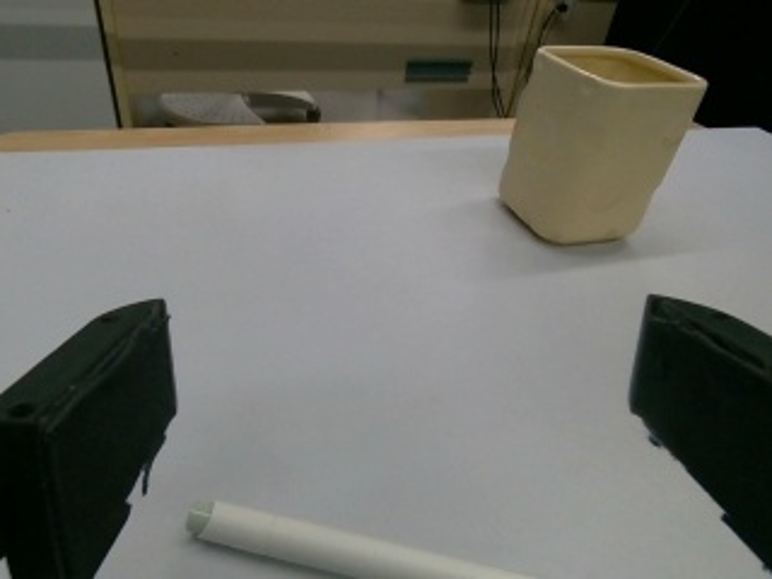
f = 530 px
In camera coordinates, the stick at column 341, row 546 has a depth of 172 mm.
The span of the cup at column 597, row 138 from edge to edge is 95 mm.
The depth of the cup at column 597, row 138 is 299 mm.
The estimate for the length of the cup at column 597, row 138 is 140 mm.
